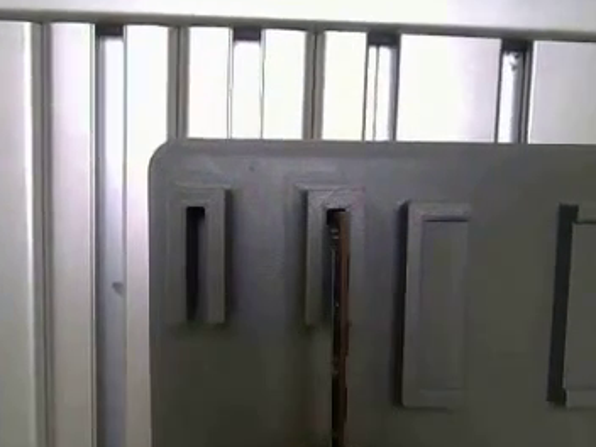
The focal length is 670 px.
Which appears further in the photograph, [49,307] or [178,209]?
[49,307]

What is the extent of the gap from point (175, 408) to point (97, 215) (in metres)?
0.061

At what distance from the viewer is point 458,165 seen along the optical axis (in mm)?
192

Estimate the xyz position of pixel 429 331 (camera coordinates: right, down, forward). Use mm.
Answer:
(37, 30, 186)

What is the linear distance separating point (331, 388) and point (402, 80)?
0.091 meters

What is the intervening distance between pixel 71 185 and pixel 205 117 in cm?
4.4

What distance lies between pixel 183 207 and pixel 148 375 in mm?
58

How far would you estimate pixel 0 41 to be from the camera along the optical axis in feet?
0.645

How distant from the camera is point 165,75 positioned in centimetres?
19.9

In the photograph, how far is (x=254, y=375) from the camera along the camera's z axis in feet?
0.626

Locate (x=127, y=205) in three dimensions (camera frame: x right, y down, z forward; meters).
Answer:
(-0.050, -0.005, 0.198)

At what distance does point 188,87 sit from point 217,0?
2.6 centimetres

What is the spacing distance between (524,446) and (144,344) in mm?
118

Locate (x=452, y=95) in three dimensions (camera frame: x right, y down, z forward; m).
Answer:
(0.045, -0.037, 0.201)

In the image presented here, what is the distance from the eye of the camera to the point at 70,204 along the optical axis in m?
0.198

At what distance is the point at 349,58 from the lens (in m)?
0.201

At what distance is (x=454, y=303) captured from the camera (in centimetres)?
18.7

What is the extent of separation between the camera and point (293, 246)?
190 millimetres

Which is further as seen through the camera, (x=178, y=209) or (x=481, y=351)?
(x=481, y=351)

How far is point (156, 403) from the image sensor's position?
0.625 feet
